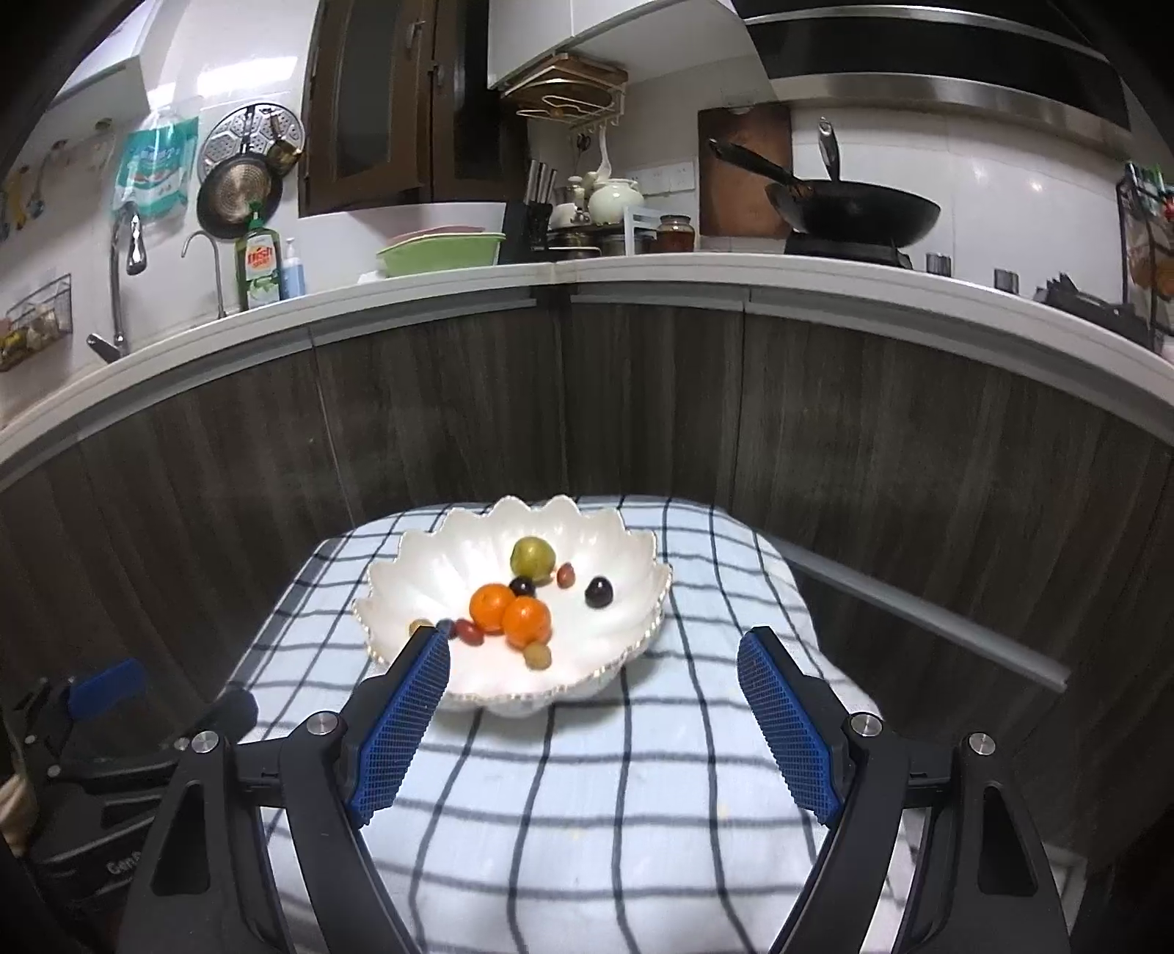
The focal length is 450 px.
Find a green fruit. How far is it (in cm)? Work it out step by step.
Position in the image: (532, 558)
Edge pixels: (512, 551), (554, 566)
Size in pixels = √((554 − 512)² + (566 − 551)²) = 45 px
Real size ≈ 4.6 cm
Depth = focal length × real size / size in pixels = 450 × 4.6 / 45 = 46.0 cm
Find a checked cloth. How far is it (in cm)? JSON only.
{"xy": [633, 820], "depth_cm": 24.3}
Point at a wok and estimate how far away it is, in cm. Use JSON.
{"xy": [833, 210], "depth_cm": 50.9}
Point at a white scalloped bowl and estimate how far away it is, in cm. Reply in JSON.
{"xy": [434, 574], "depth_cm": 45.9}
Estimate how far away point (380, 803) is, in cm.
6.5
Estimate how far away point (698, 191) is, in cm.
98.1
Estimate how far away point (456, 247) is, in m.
0.86
